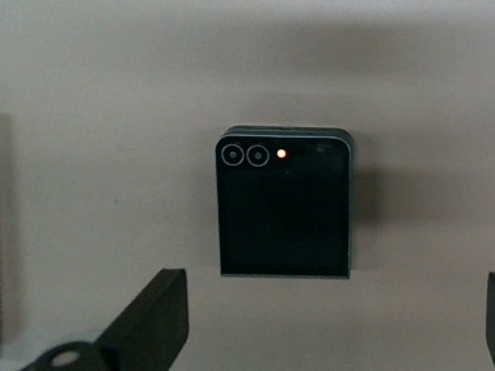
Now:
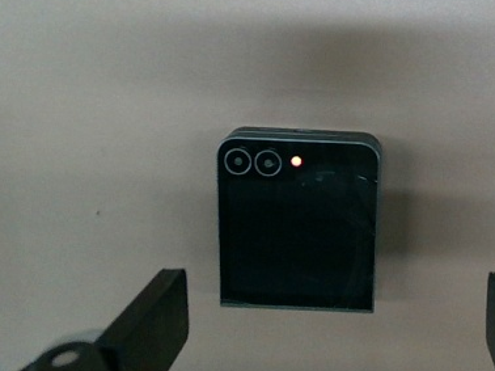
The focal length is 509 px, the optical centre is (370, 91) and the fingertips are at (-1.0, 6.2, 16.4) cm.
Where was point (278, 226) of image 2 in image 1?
[267, 208]
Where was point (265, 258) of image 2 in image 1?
[257, 235]
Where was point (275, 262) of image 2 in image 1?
[266, 238]
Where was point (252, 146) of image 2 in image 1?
[244, 141]
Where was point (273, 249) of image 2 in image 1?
[264, 227]
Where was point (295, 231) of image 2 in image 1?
[282, 212]
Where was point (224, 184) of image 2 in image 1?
[222, 173]
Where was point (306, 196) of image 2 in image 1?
[291, 182]
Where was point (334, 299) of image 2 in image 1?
[317, 268]
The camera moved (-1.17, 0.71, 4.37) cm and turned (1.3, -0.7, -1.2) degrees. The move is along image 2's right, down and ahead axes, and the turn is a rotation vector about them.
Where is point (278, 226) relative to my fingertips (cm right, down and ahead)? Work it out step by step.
Same point in image 1: (267, 208)
Lens distortion: small
Without the rotation = (267, 208) rotated by (-1.3, 0.7, 1.2) degrees = (270, 218)
Shift in x = 270 - 278 = -8 px, too small to triangulate
Estimated depth ≈ 22.4 cm
Right of the camera = (x - centre x) × depth / focal length = (278 - 370) × 22.4 / 509 = -4.0 cm
Down from the camera = (y - centre y) × depth / focal length = (226 - 91) × 22.4 / 509 = 5.9 cm
From the fingertips = (right, down, depth) - fingertips = (-4.0, 5.9, 22.4) - (-1.0, 6.2, 16.4) = (-3.0, -0.3, 6.0) cm
Between the fingers? no
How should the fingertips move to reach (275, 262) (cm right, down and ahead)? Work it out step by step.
Same point in image 1: (266, 238)
Lens distortion: small
Without the rotation = (266, 238) rotated by (-1.3, 0.7, 1.2) degrees = (269, 248)
Shift in y = 248 - 262 = -14 px
Pixels from centre = 248 - 91 = 157 px
Depth = (focal length × move down - pixels from centre × move ahead) / shift = (509 × 0.71 - 157 × 4.37) / (-14) = (361.39 - 686.09) / (-14) = -324.7 / (-14) = 23.2 cm
Right of the camera = (x - centre x) × depth / focal length = (275 - 370) × 23.2 / 509 = -4.3 cm
Down from the camera = (y - centre y) × depth / focal length = (262 - 91) × 23.2 / 509 = 7.8 cm
From the fingertips = (right, down, depth) - fingertips = (-4.3, 7.8, 23.2) - (-1.0, 6.2, 16.4) = (-3.3, 1.6, 6.8) cm
Between the fingers? no
